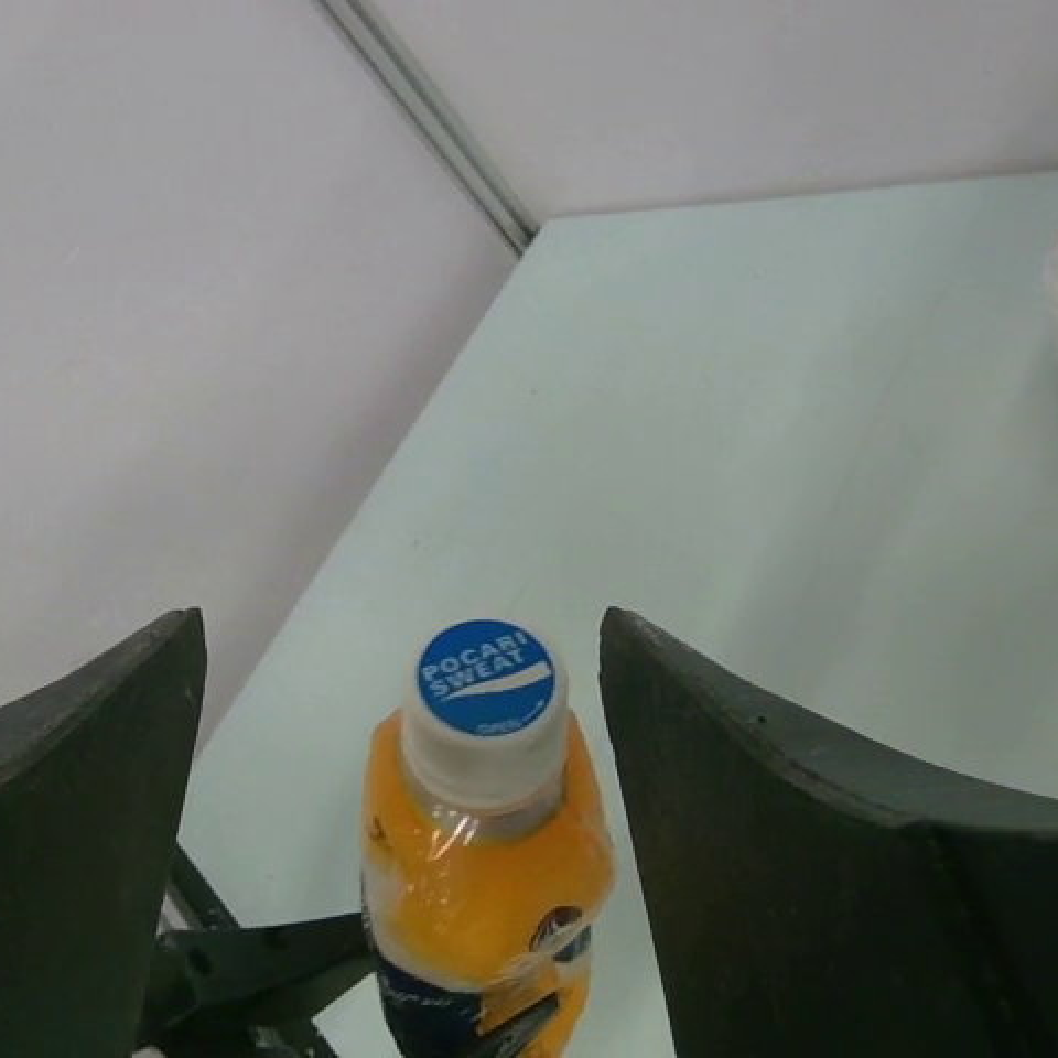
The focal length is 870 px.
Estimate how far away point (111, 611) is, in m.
0.775
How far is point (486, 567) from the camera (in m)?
0.680
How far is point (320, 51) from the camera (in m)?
0.768
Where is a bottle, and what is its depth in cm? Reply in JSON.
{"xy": [488, 849], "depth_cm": 17.1}
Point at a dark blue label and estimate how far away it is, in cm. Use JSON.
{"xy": [481, 673], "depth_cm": 16.5}
